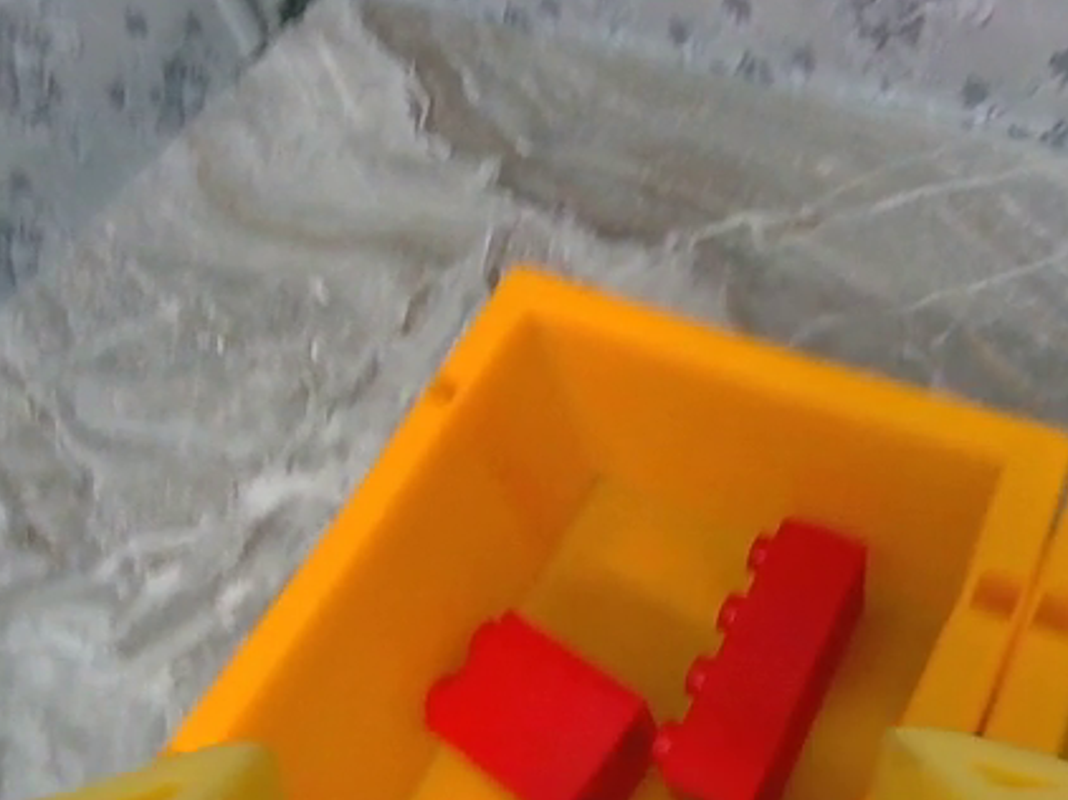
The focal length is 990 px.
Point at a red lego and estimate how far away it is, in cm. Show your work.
Position in the image: (565, 735)
Edges: (467, 659), (631, 790)
Apparent span = sqrt((631 - 467)^2 + (790 - 659)^2) = 210 px
Real span: about 4.6 cm
Depth = focal length * real span / apparent span = 990 * 4.6 / 210 = 21.7 cm
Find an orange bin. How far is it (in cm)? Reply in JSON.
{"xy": [598, 451], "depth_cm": 25.3}
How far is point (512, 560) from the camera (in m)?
0.242
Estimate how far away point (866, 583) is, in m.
0.228
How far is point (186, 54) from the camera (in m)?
0.487
